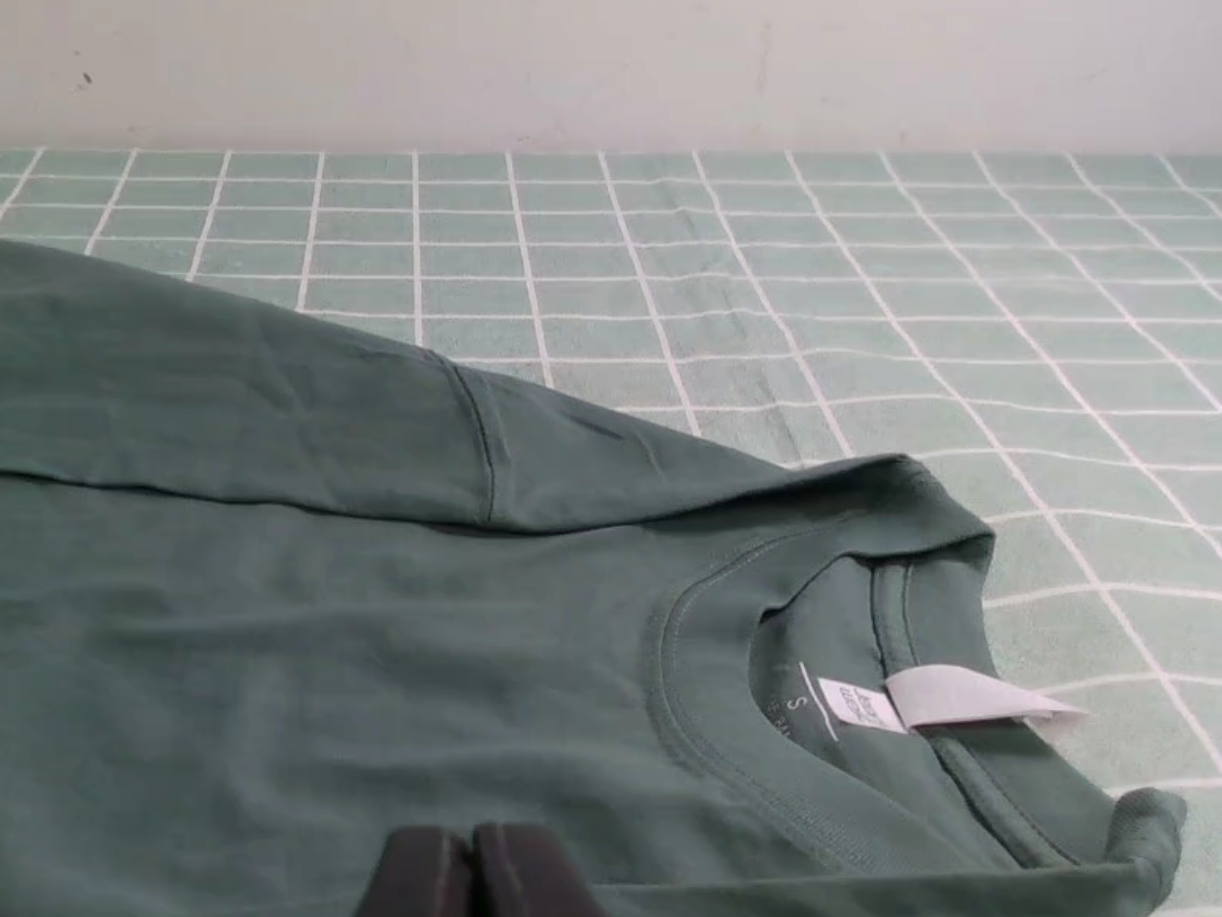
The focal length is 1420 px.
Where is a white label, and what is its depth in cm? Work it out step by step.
Pixel: (857, 703)
Endpoints: (825, 697), (898, 715)
Span in the image = sqrt((898 - 825)^2 + (715 - 697)^2) = 75 px
Actual span ≈ 1.9 cm
Distance = focal length * actual span / span in the image = 1420 * 1.9 / 75 = 36.0 cm
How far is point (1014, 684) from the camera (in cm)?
37.5
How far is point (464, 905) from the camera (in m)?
0.10
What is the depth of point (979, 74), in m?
0.72
